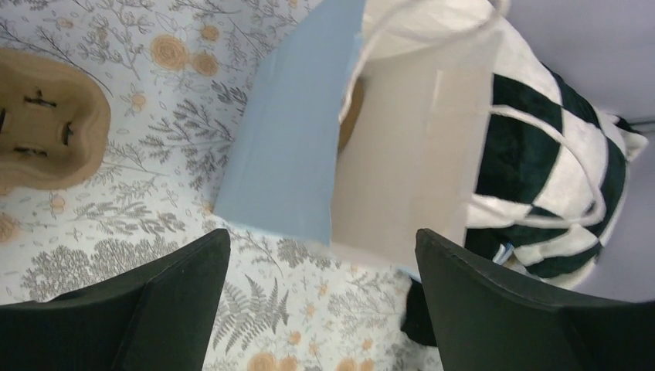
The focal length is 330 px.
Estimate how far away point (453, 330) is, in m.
0.106
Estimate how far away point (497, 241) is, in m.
0.543
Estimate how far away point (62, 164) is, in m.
0.291
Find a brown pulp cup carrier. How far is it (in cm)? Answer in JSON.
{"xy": [55, 116], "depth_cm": 30.1}
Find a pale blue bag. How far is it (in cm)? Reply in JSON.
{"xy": [273, 199], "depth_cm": 25.9}
